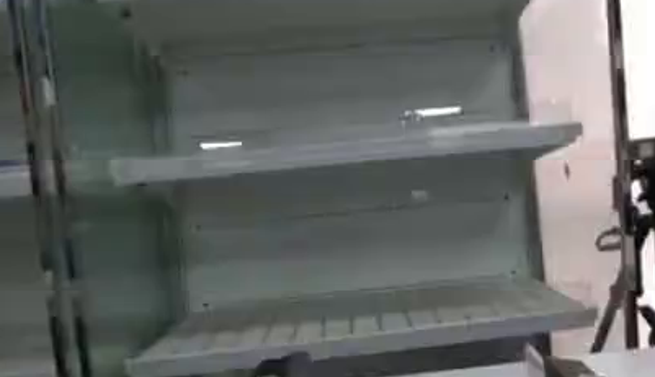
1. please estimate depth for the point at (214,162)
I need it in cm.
The depth is 103.1 centimetres.
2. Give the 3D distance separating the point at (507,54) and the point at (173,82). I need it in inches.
Around 33.9 inches, point to point.
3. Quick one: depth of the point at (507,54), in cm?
Roughly 141.2 centimetres.
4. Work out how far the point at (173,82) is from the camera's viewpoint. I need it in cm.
Somewhere near 142.9 centimetres.
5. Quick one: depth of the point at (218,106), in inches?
56.0 inches or so.
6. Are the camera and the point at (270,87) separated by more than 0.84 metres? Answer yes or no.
yes
